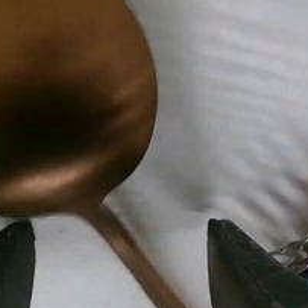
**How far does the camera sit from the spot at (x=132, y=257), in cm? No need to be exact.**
16 centimeters

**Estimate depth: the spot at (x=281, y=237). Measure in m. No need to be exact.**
0.16 meters

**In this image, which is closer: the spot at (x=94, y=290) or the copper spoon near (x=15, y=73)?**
the copper spoon near (x=15, y=73)

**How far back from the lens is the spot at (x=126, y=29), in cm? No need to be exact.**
10 centimeters

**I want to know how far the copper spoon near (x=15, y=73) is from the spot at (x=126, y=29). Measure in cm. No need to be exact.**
2 centimeters

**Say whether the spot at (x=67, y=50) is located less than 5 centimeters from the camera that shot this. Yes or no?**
no

